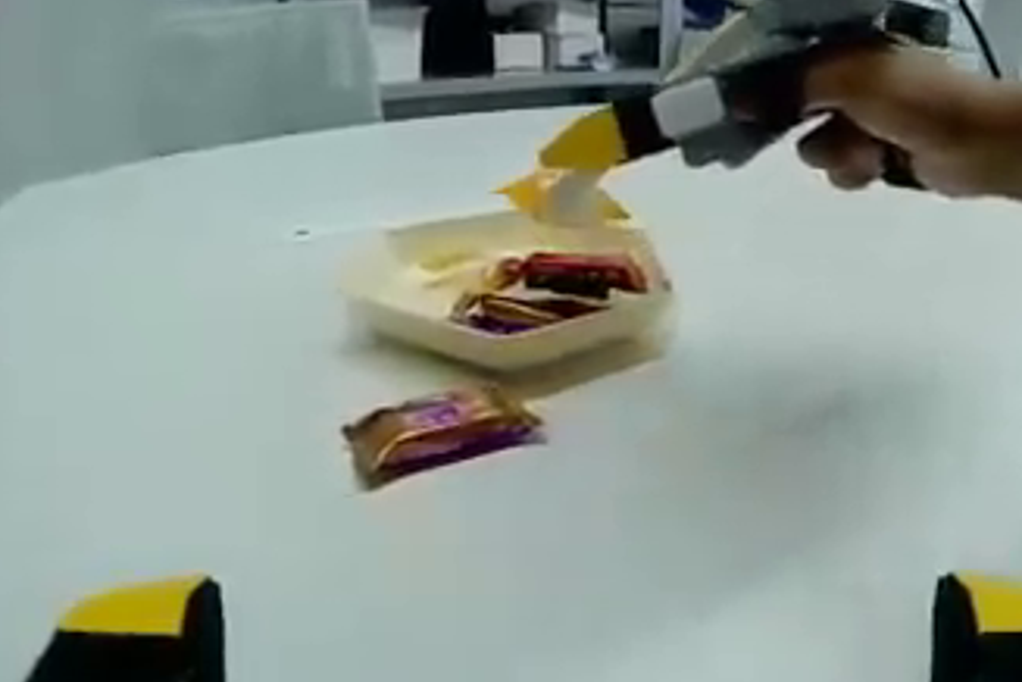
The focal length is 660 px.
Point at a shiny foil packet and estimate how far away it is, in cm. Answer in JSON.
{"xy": [435, 433], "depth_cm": 28.6}
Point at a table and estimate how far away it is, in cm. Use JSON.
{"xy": [498, 577], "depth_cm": 23.1}
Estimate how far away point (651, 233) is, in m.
0.60
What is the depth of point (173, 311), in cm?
43.0
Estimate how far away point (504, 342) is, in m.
0.34
